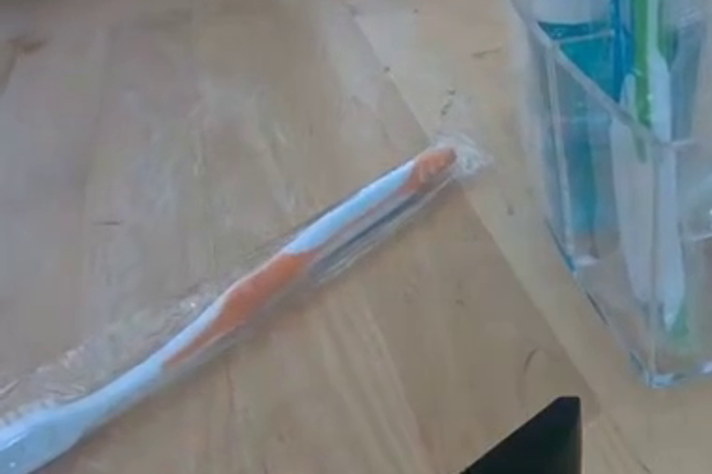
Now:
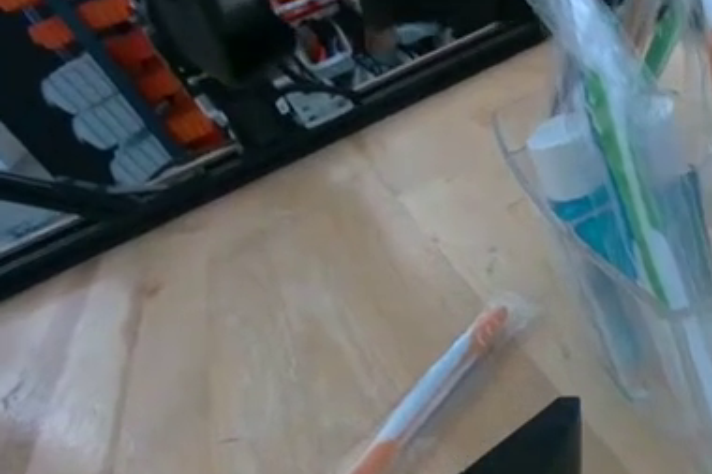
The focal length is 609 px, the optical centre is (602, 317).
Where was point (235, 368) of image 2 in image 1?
[127, 149]
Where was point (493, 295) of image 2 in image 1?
[443, 135]
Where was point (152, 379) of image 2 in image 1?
[18, 139]
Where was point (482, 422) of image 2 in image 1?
[407, 258]
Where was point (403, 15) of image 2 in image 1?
moved
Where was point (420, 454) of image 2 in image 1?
[332, 276]
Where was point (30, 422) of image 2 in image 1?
out of view
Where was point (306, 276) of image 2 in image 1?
[230, 73]
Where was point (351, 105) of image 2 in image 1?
out of view
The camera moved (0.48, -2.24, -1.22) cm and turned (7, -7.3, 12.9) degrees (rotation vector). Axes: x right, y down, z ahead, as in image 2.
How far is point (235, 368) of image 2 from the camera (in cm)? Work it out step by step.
Match in image 1: (127, 149)
Lens distortion: small
With the camera's turn undone = (127, 149) rotated by (-7, 7.3, -12.9) degrees = (232, 327)
Shift in y = 327 - 368 = -41 px
Pixels from centre = 327 - 317 = 10 px
Depth = (focal length * move down - pixels from centre * move ahead) / shift = (609 * (-2.24) - 10 * (-1.22)) / (-41) = (-1364.16 - (-12.2)) / (-41) = -1351.96 / (-41) = 33.0 cm
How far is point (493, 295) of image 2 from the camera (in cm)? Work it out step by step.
Match in image 1: (443, 135)
Lens distortion: small
With the camera's turn undone = (443, 135) rotated by (-7, 7.3, -12.9) degrees = (500, 246)
Shift in y = 246 - 295 = -49 px
Pixels from centre = 246 - 317 = -71 px
Depth = (focal length * move down - pixels from centre * move ahead) / shift = (609 * (-2.24) - (-71) * (-1.22)) / (-49) = (-1364.16 - 86.62) / (-49) = -1450.78 / (-49) = 29.6 cm
